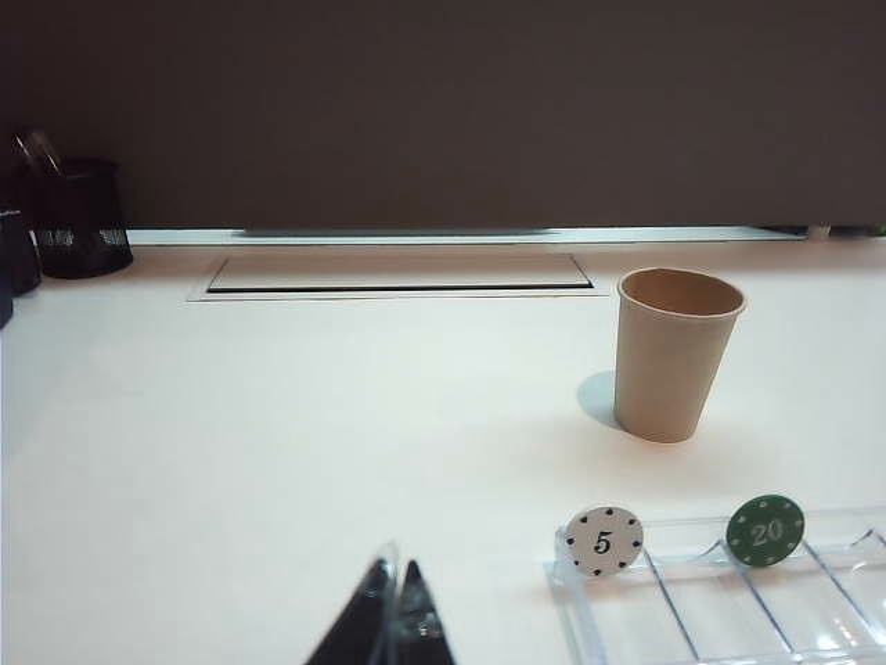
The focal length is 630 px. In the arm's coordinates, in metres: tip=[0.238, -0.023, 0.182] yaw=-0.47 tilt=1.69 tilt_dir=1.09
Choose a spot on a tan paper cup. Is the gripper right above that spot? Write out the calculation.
Tan paper cup: pixel (673, 353)
Where the gripper would land: below the image
Error right in the image ≈ 0.133 m
Error up in the image ≈ 0.257 m
Image right, in the arm's axes = (cos(yaw), sin(yaw)) = (cos(-0.47), sin(-0.47)) = (0.892, -0.453)
Image up, in the arm's axes = (-sin(yaw), cos(yaw)) = (0.453, 0.892)
Move = error right × image right + error up × image up = 0.133 × (0.892, -0.453) + 0.257 × (0.453, 0.892) = (0.235, 0.169) m
Goal = tip + move = (0.238, -0.023) + (0.235, 0.169) = (0.473, 0.146) m
Length of the move = √(0.235² + 0.169²) = 0.289 m
Lined up (within 0.02 m)? 0.289 ≥ 0.02, so no
